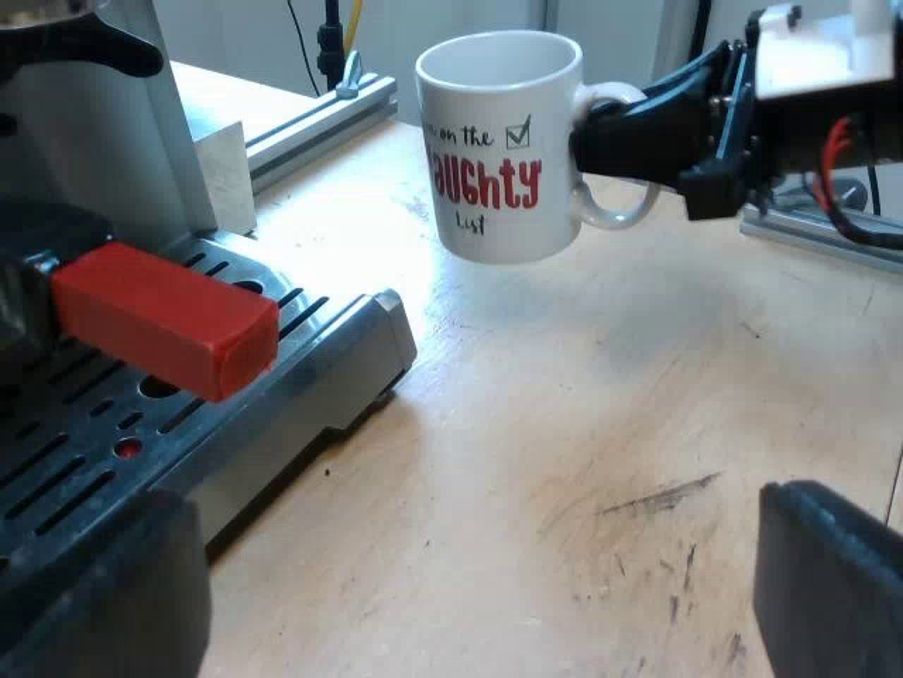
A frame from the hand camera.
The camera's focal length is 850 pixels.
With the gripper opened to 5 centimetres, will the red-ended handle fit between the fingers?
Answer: yes
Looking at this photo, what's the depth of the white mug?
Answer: 38.3 centimetres
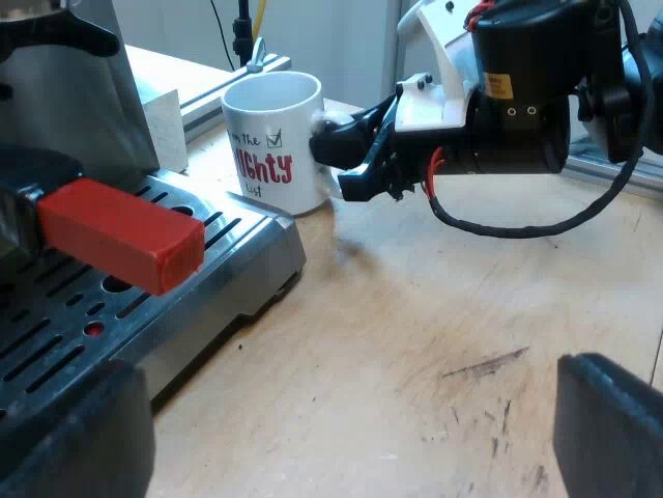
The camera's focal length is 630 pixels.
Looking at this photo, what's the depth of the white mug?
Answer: 49.0 centimetres
